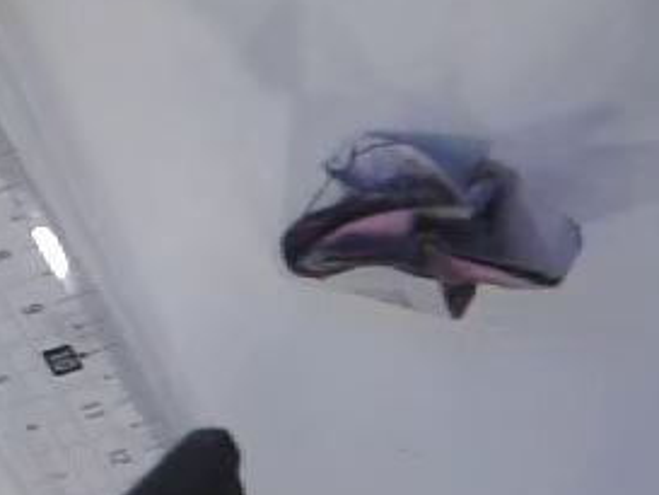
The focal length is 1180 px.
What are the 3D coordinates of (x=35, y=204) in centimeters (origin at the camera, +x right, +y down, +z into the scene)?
(-4.5, -0.7, 19.2)

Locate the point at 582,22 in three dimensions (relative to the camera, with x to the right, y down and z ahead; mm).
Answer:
(36, -32, 167)

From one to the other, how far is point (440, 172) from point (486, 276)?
0.02 metres

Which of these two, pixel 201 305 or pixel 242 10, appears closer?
pixel 242 10

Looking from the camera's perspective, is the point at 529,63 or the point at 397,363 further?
the point at 397,363

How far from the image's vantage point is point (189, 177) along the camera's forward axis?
0.19 metres

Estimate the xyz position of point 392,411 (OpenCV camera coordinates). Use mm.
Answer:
(11, 27, 199)

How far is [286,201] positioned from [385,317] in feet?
0.08

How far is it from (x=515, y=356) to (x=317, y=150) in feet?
0.15

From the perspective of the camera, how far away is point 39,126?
189 mm

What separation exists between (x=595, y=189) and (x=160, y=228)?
69 millimetres

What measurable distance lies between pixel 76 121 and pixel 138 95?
1.1cm

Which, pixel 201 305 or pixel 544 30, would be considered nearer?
pixel 544 30

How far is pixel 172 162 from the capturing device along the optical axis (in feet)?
0.62

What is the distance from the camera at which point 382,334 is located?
19.4 cm

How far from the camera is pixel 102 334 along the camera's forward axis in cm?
20.0

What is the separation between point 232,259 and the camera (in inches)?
7.60

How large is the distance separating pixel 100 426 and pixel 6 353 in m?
0.02

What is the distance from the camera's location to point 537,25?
0.17 m

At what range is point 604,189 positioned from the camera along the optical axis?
0.579 ft

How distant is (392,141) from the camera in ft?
0.59
